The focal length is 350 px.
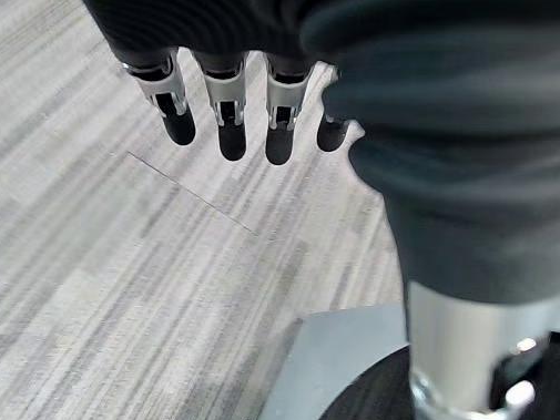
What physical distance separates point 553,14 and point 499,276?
3.7 cm

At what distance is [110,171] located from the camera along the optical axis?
589 mm

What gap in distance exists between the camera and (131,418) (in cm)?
50.1

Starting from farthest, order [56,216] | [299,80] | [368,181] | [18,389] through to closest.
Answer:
[56,216]
[18,389]
[299,80]
[368,181]

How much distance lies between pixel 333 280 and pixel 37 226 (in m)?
0.53

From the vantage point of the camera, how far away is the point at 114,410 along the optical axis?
495mm

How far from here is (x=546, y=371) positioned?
20.5 cm

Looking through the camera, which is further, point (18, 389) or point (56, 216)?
point (56, 216)

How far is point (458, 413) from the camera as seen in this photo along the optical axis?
72 millimetres

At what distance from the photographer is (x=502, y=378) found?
65mm

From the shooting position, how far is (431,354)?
0.07 metres

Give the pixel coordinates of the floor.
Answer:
(48,205)

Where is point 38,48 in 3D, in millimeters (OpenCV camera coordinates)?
(-429, -287, 601)

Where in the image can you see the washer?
(319,381)

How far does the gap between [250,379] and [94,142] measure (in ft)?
1.60

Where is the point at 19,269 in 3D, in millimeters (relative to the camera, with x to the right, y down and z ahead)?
(-386, 89, 497)

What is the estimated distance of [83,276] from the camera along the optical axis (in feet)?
1.73

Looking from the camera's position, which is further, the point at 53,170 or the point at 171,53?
the point at 53,170

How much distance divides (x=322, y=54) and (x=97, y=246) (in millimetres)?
579
